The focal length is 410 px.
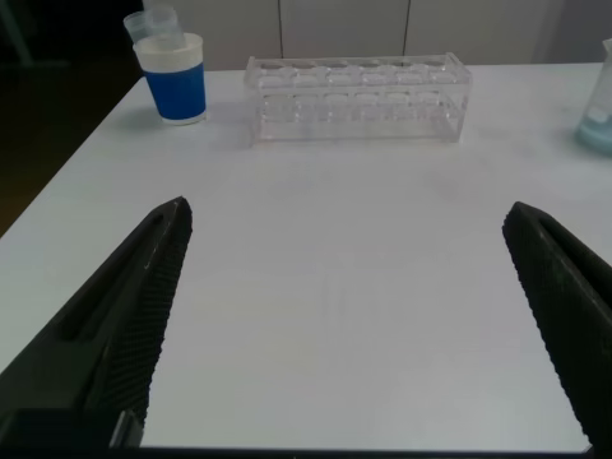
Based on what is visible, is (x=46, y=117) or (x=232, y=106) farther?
(x=46, y=117)

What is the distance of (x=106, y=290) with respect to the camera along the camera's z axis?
8.5 centimetres

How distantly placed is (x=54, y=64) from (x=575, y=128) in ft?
11.214

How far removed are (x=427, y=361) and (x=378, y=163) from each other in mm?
231

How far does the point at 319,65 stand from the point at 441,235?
25.0 cm

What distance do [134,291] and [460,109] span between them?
0.436m

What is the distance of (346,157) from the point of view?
0.441m

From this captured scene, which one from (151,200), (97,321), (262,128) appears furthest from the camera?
(262,128)

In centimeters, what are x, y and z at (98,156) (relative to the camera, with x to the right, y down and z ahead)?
(-23.0, -8.1, 45.7)

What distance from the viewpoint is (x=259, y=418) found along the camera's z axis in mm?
229

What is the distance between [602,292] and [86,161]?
480 mm

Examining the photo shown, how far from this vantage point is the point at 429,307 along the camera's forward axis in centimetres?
28.4

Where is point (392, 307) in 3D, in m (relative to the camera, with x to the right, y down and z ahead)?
(0.060, 0.054, 0.285)

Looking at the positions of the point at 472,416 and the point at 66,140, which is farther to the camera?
the point at 66,140

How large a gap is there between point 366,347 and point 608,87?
0.371m

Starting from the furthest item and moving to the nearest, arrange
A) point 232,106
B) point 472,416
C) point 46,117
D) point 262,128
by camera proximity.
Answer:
point 46,117 > point 232,106 > point 262,128 > point 472,416

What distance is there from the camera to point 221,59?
4.073 feet

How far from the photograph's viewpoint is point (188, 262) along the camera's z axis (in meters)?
0.326

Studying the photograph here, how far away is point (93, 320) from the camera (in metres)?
0.078

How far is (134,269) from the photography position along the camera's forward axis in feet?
0.292

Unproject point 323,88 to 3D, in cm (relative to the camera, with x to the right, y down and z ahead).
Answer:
(1.8, -14.8, 43.2)

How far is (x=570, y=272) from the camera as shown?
88mm

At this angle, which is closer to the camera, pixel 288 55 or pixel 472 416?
pixel 472 416
